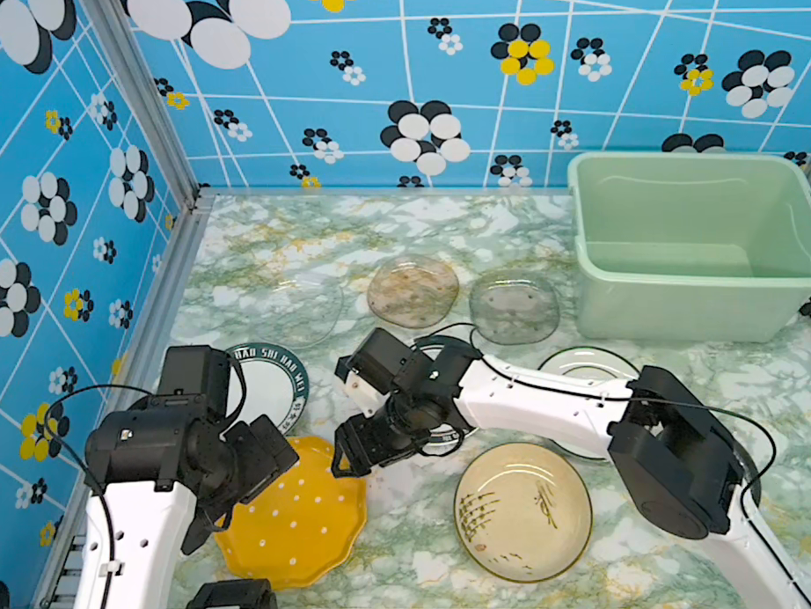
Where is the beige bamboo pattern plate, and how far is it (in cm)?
(523, 511), 85.5 cm
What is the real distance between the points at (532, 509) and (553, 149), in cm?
64.0
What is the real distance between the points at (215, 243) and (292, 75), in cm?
32.8
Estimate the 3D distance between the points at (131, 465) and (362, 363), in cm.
28.8
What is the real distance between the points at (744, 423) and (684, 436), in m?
0.43
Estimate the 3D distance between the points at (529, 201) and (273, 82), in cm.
50.0
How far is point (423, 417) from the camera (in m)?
0.69
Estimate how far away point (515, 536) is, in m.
0.83
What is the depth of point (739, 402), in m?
0.96
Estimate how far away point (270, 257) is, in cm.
113.6
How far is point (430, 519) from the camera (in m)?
0.85
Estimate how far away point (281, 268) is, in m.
1.12
